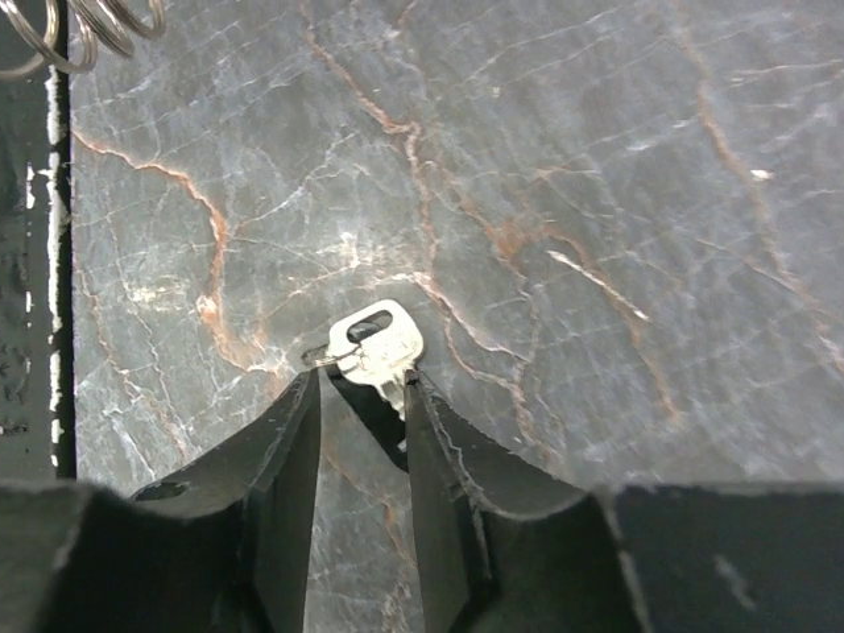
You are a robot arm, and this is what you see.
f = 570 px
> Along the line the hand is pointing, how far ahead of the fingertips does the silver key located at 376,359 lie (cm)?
About 1.3 cm
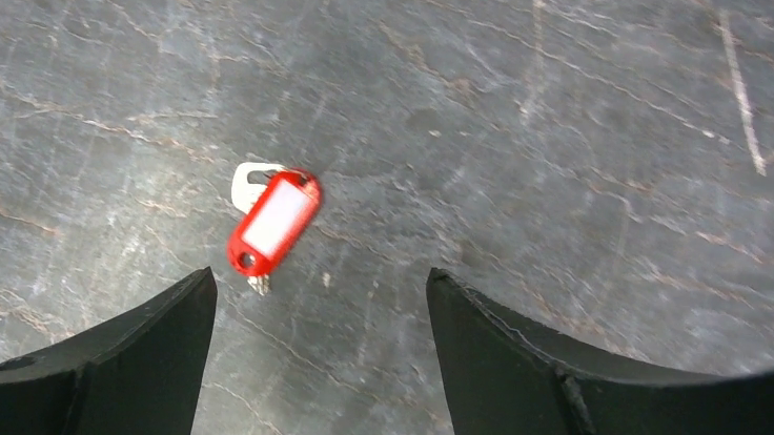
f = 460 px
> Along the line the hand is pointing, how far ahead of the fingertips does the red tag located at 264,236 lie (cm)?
About 3.1 cm
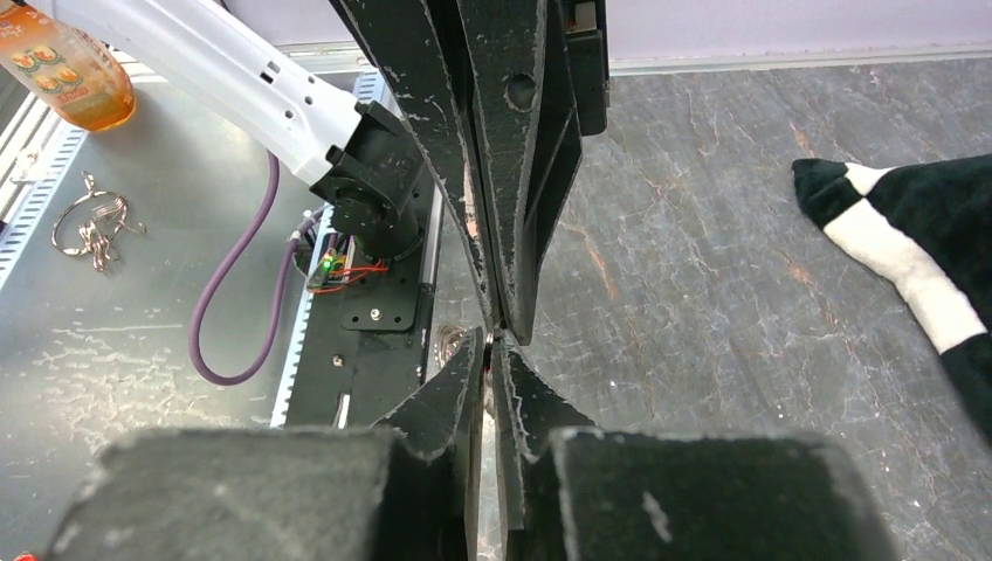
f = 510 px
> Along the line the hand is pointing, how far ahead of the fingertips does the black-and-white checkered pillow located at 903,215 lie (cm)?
About 21.8 cm
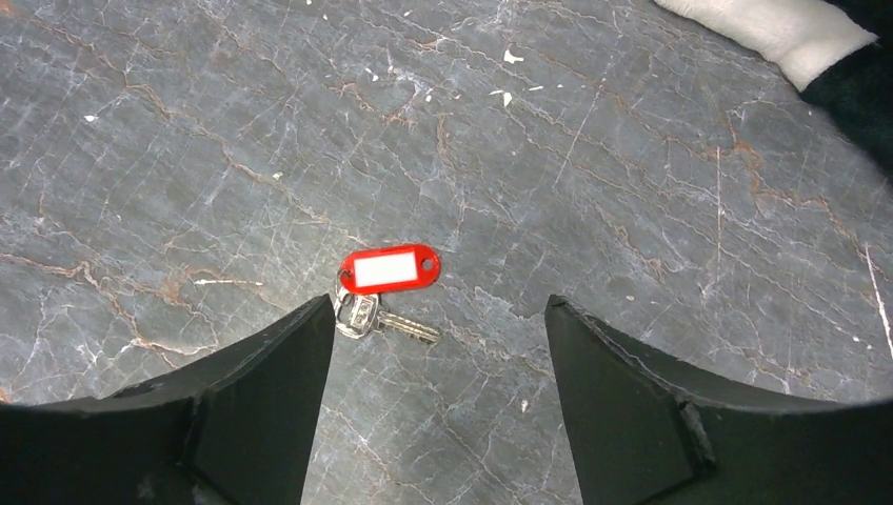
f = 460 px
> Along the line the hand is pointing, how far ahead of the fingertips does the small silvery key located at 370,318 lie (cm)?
About 3.4 cm
